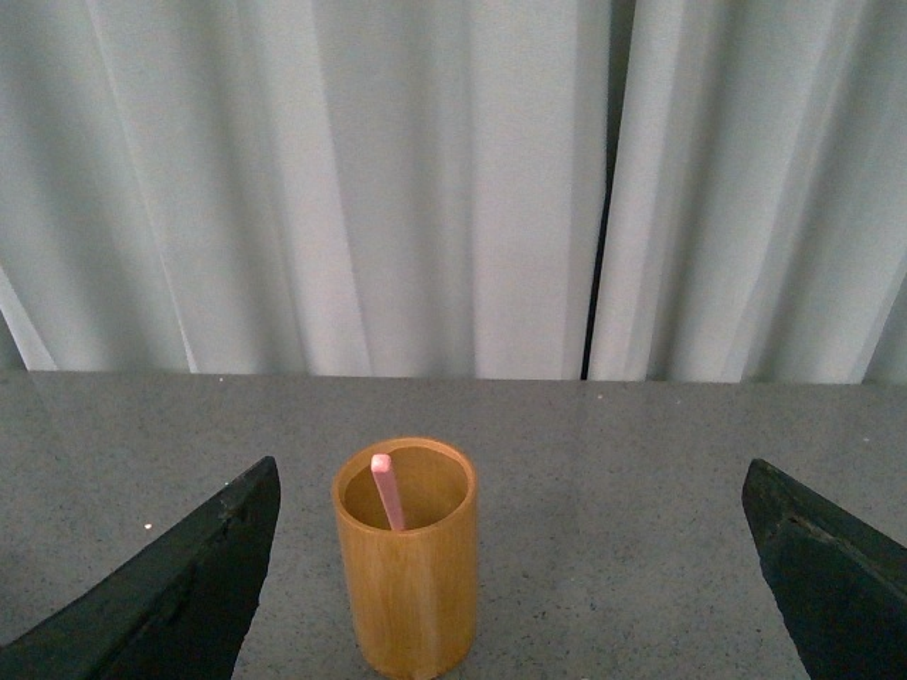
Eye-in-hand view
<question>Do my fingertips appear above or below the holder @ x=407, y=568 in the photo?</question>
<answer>Above</answer>
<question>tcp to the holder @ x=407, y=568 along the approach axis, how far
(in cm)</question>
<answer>12.0</answer>
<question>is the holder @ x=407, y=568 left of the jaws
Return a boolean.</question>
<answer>True</answer>
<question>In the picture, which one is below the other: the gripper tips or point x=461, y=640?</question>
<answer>Point x=461, y=640</answer>
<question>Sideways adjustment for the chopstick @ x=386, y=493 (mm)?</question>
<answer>left by 37</answer>
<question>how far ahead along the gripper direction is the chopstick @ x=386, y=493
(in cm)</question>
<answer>10.1</answer>
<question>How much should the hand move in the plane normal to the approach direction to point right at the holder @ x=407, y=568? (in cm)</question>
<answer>left by 3.3, down by 17.7</answer>
